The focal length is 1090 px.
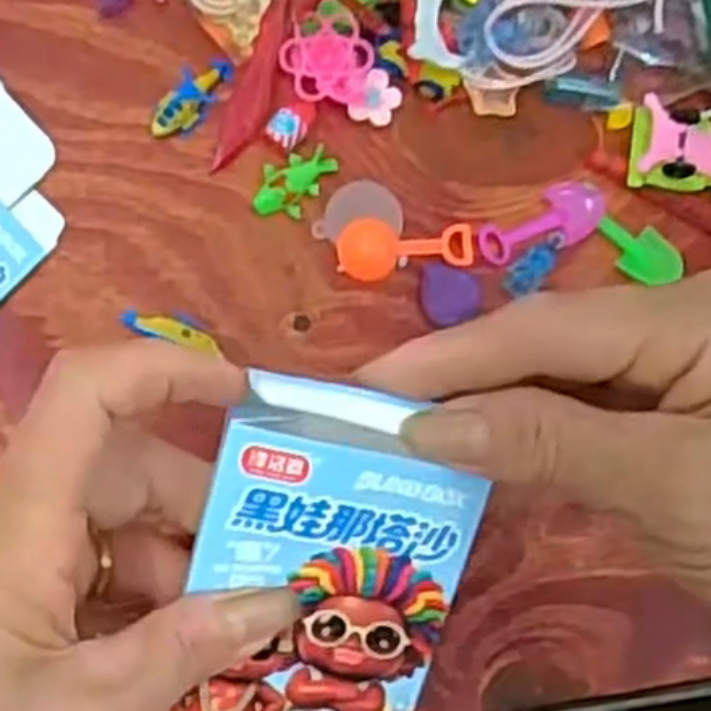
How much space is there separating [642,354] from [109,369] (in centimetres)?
11.2

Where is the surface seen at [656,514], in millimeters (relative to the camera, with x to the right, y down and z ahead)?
(61, 33, 226)

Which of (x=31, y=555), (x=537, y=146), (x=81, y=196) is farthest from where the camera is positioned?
(x=537, y=146)

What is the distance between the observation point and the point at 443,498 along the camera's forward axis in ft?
0.859

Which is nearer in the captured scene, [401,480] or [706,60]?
[401,480]

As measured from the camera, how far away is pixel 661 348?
0.757 ft

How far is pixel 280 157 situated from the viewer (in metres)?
0.387

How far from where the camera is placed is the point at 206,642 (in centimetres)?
24.7

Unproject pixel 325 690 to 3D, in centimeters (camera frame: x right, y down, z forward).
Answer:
(-0.8, 8.6, 27.4)

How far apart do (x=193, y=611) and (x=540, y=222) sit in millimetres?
218

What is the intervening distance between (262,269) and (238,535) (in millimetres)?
147

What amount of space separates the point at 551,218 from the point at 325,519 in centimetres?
18.9

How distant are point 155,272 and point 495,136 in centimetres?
13.5

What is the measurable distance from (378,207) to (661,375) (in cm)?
18.0

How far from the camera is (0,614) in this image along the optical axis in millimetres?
213

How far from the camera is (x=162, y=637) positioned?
241 millimetres

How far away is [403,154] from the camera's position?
40.2 cm

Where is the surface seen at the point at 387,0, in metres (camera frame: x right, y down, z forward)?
(0.011, -0.126, 0.400)

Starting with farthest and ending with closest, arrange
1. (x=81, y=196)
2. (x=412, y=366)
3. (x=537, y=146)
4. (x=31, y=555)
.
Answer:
(x=537, y=146) → (x=81, y=196) → (x=412, y=366) → (x=31, y=555)

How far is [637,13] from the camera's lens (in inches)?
15.47

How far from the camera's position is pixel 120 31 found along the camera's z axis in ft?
1.277

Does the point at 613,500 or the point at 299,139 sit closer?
the point at 613,500
